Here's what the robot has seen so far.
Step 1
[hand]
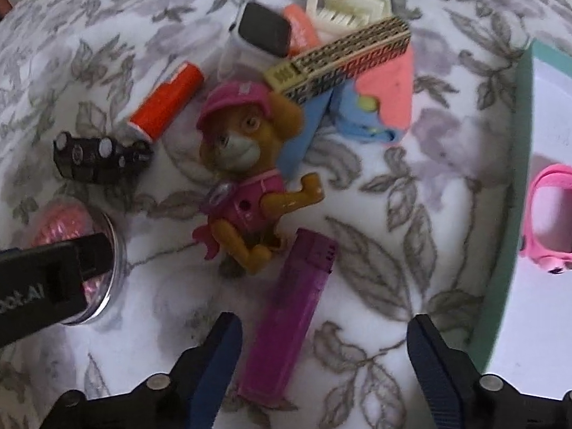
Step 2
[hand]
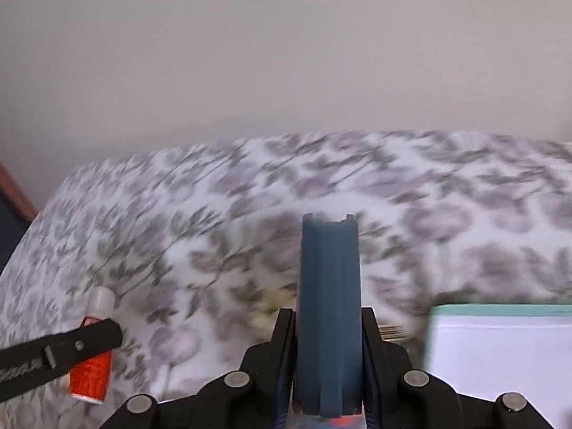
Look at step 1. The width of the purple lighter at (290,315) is 18 millimetres.
